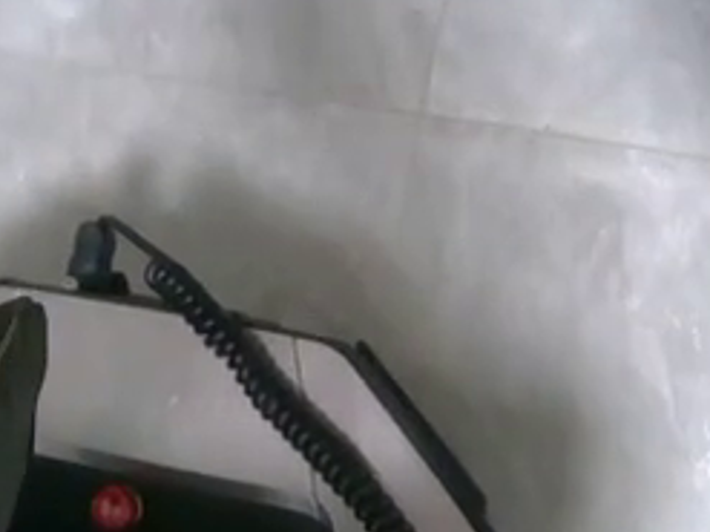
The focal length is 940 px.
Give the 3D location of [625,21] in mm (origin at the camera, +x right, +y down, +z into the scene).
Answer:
(205, -184, 735)

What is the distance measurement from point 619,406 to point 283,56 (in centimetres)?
38.5

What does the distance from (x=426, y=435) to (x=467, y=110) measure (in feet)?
1.061

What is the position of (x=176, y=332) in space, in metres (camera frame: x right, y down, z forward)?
(-0.098, 0.037, 0.516)

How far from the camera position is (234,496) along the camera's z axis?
50.1cm

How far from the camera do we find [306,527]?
49.3 cm

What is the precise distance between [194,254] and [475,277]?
229mm

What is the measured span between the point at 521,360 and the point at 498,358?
0.057 ft

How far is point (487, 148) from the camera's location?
0.739 m

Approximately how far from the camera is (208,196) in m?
0.775

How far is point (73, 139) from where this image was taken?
0.803 m

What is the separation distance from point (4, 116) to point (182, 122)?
162 millimetres

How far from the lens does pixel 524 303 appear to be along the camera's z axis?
714 mm

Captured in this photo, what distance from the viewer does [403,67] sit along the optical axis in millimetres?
763

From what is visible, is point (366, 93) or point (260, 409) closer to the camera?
point (260, 409)

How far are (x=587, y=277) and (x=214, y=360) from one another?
323 mm

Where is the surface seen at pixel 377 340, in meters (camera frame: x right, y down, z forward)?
(0.018, 0.059, 0.732)

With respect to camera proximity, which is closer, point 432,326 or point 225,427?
point 225,427

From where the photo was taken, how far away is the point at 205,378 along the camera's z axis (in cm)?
50.9

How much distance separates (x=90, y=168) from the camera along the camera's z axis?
31.34 inches

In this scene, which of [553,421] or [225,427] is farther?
[553,421]
